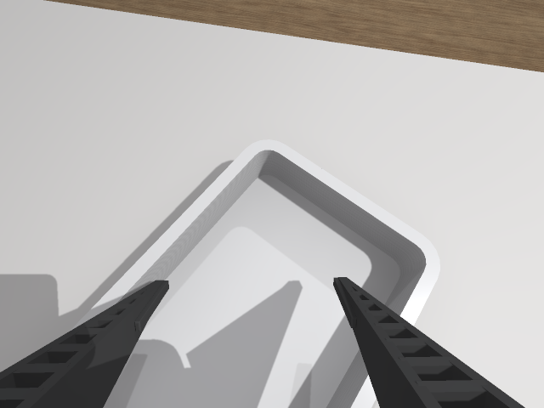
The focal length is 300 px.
Query: Measured from the camera, is the surface at (476, 200) farther than the tray at pixel (267, 291)? Return a boolean.
Result: true
Query: Going by depth from the camera, is the surface at (320, 389) the nearer one relative to the surface at (526, 270)? Return a boolean.
Result: true
Query: Work out whether the surface at (288, 91) or the surface at (26, 272) is the more distant one.
Result: the surface at (288, 91)
